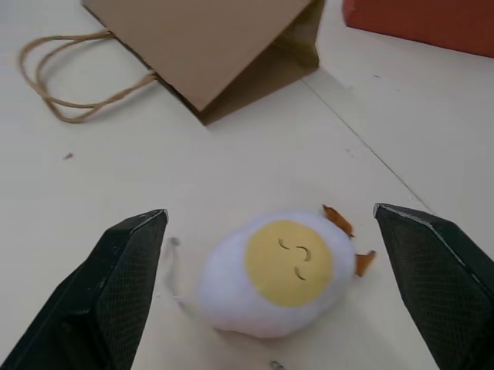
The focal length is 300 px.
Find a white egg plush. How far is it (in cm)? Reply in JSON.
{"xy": [283, 267], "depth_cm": 15.5}
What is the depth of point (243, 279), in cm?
15.1
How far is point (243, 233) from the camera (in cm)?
16.8
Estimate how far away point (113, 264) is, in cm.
6.5
